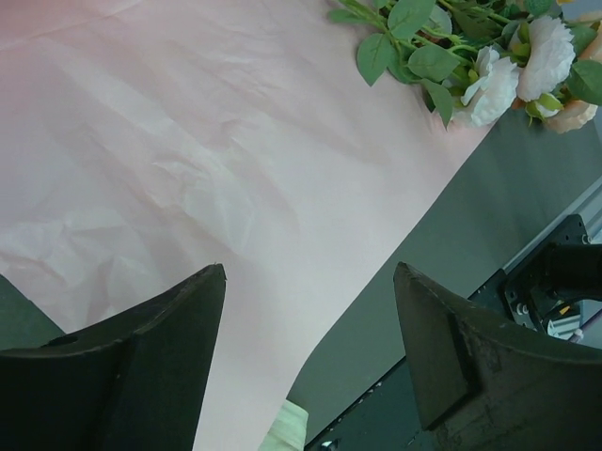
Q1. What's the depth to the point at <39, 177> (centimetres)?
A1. 19.1 centimetres

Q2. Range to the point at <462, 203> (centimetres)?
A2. 38.5 centimetres

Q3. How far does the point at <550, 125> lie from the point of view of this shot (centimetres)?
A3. 44.8 centimetres

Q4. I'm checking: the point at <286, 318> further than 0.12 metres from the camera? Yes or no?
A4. Yes

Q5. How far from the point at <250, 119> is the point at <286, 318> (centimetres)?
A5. 15.0 centimetres

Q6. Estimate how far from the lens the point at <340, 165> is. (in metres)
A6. 0.309 metres

